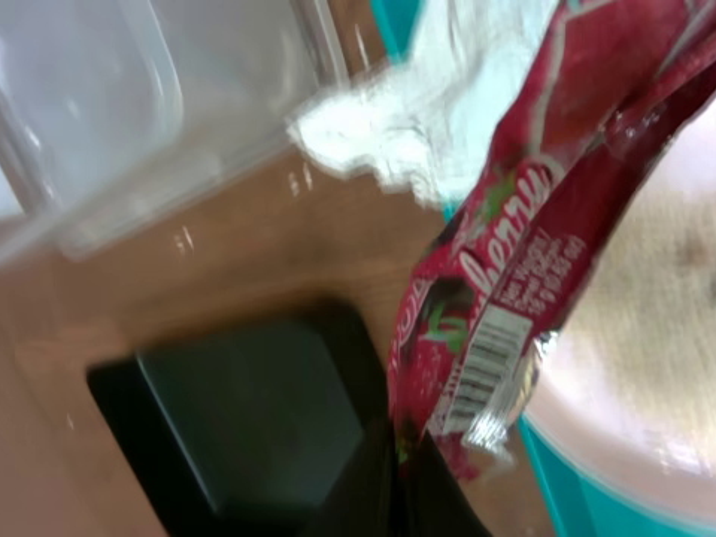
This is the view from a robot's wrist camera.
The red snack wrapper @ column 518, row 255 sits 9.2cm from the camera.
The point at column 260, row 49 appears at a camera distance of 24.8cm.
Of the pair the point at column 645, row 109 and the point at column 657, row 296, the one farther out is the point at column 657, row 296.
The range from the camera to the point at column 94, row 490 is 59.5cm.
Straight-line distance, the point at column 487, row 242 to the red snack wrapper @ column 518, row 255: 0.8cm.
Measured point to point, the point at column 105, row 66 and the point at column 586, row 308 are 33.6cm apart.
The range from the camera to the point at column 487, row 242 is 8.9cm.
The point at column 586, row 308 has a depth from the camera of 19.9cm.
